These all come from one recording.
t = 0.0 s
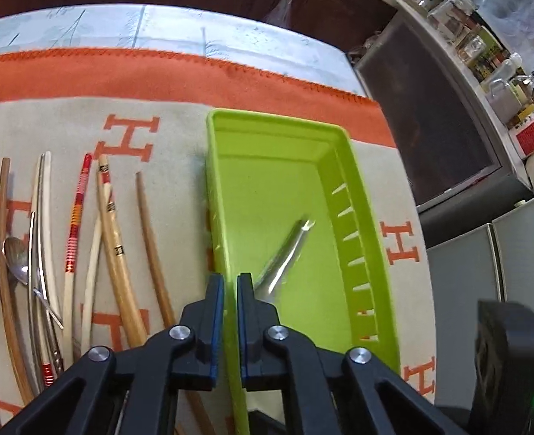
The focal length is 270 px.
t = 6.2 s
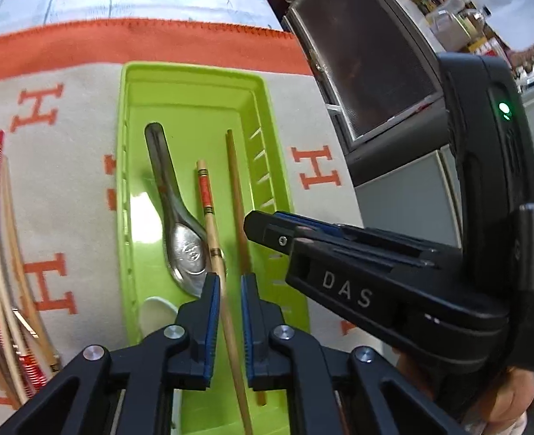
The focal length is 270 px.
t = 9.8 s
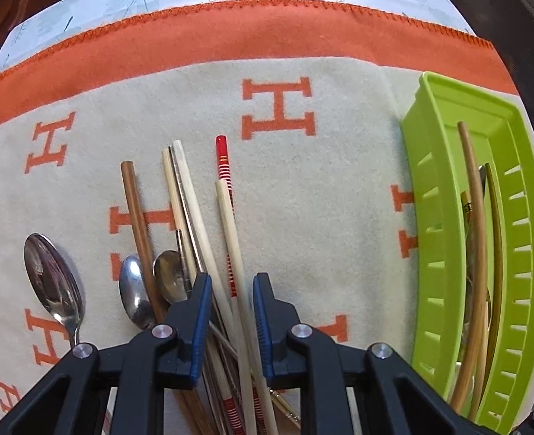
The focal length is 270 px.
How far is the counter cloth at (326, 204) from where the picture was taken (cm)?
14.6 cm
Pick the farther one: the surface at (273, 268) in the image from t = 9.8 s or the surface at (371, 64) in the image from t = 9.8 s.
the surface at (371, 64) in the image from t = 9.8 s
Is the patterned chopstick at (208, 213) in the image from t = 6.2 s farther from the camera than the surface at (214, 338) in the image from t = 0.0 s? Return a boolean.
true
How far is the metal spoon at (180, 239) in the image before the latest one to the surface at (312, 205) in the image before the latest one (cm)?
12.7 cm
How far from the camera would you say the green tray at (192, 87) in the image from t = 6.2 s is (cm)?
19.0 cm
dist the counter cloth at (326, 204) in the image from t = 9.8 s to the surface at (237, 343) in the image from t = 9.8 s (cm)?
8.7 cm
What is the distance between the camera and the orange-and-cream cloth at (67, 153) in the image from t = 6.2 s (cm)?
15.5 cm
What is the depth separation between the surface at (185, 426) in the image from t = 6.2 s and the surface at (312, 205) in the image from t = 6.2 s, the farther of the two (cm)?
9.7 cm
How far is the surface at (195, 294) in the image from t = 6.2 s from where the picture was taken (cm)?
17.3 cm
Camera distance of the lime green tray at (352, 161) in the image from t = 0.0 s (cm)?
19.8 cm
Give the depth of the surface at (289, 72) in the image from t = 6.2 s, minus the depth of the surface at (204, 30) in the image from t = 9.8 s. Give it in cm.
11.4 cm
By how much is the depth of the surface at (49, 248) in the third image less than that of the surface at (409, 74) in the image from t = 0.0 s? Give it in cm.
48.1 cm
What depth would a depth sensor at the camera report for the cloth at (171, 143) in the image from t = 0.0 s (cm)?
18.8 cm
